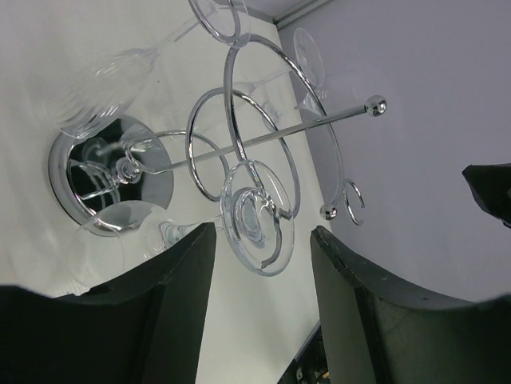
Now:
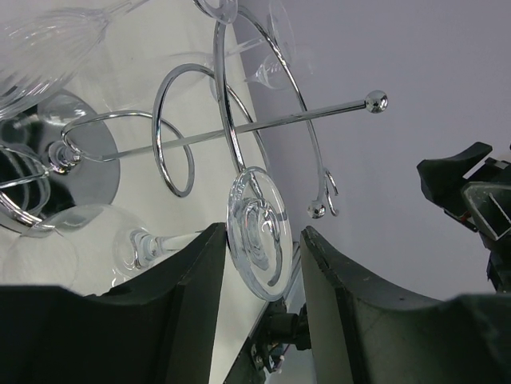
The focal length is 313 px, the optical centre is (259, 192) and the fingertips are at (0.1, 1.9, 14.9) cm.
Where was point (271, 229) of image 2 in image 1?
[270, 212]
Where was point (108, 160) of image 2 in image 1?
[160, 172]
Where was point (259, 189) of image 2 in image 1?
[260, 180]
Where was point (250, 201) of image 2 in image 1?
[246, 190]
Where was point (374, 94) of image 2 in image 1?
[373, 98]
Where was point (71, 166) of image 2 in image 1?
[133, 177]
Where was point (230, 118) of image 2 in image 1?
[234, 123]
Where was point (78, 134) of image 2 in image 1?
[142, 153]
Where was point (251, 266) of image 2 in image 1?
[245, 250]
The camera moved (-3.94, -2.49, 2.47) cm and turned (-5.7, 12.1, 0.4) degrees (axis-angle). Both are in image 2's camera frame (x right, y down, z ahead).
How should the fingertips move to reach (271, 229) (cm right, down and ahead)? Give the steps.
In image 1: (270, 212)
Lens distortion: small
Corrected for the turn = (270, 212) rotated by (5.7, -12.1, -0.4) degrees = (203, 181)
Parallax in x = 203 − 271 = -68 px
Pixels from centre = 203 − 259 = -56 px
Depth = (focal length × move right − pixels from centre × move ahead) ÷ parallax = (313 × (-3.94) − (-56) × 2.47) ÷ (-68) = (-1233.22 − (-138.32)) ÷ (-68) = -1094.9 ÷ (-68) = 16.1 cm
Right of the camera = (x − centre x) × depth ÷ focal length = (271 − 259) × 16.1 ÷ 313 = 0.6 cm
Down from the camera = (y − centre y) × depth ÷ focal length = (229 − 192) × 16.1 ÷ 313 = 1.9 cm
Offset = (right, down, depth) − fingertips = (0.6, 1.9, 16.1) − (0.1, 1.9, 14.9) = (0.5, 0.0, 1.2) cm
Between the fingers? maybe
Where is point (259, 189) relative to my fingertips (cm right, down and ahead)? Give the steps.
In image 1: (260, 180)
Lens distortion: small
Corrected for the turn = (260, 180) rotated by (5.7, -12.1, -0.4) degrees = (192, 148)
Parallax in x = 192 − 259 = -67 px
Pixels from centre = 192 − 259 = -67 px
Depth = (focal length × move right − pixels from centre × move ahead) ÷ parallax = (313 × (-3.94) − (-67) × 2.47) ÷ (-67) = (-1233.22 − (-165.49)) ÷ (-67) = -1067.73 ÷ (-67) = 15.9 cm
Right of the camera = (x − centre x) × depth ÷ focal length = (259 − 259) × 15.9 ÷ 313 = 0.0 cm
Down from the camera = (y − centre y) × depth ÷ focal length = (189 − 192) × 15.9 ÷ 313 = -0.2 cm
Offset = (right, down, depth) − fingertips = (0.0, -0.2, 15.9) − (0.1, 1.9, 14.9) = (-0.1, -2.1, 1.0) cm
Between the fingers? no
